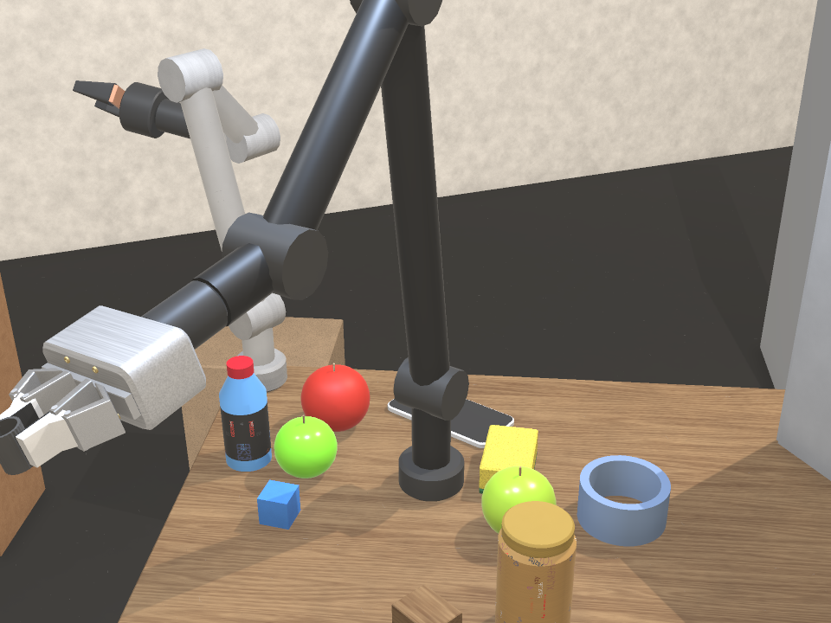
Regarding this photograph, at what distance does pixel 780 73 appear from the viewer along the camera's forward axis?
189.56 inches

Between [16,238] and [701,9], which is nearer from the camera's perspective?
[16,238]

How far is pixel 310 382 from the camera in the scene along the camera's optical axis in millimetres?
1299

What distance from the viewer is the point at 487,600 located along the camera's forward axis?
106.5cm

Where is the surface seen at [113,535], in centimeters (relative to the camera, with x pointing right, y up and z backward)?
(-72.8, -54.0, -261.1)

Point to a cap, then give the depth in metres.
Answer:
[11,446], 0.690 metres

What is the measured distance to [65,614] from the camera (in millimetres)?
2375

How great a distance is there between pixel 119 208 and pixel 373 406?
2.915 meters

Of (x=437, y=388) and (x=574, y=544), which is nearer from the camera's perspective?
(x=574, y=544)

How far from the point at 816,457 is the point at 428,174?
586 mm

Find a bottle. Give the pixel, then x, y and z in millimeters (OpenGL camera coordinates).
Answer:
[245,417], at (-192, -119, -1219)

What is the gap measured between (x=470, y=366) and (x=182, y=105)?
209.2 cm

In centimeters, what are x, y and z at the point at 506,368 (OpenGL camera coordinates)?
(27.7, -17.2, -328.4)

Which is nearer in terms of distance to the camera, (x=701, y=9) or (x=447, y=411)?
(x=447, y=411)

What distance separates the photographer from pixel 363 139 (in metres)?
4.262

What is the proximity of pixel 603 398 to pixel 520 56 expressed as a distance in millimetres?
3166

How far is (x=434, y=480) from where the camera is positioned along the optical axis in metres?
1.185

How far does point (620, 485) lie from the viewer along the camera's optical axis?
120.4cm

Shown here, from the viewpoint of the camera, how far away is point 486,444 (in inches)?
48.65
